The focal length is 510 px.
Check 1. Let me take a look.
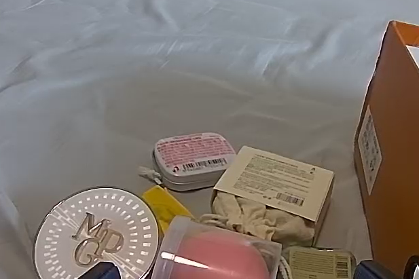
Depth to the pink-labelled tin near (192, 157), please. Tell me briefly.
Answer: 36.7 centimetres, roughly.
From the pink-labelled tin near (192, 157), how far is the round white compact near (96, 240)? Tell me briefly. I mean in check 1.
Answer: Around 11.9 centimetres.
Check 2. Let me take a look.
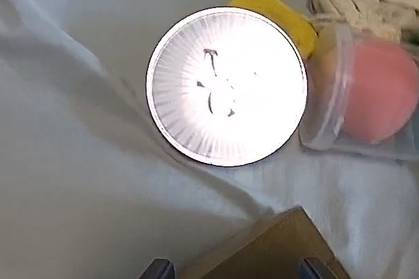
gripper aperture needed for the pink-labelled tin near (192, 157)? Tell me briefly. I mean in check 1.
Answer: The pink-labelled tin near (192, 157): about 5.9 centimetres.
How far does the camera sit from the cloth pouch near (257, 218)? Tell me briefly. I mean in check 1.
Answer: 30.4 centimetres or so.
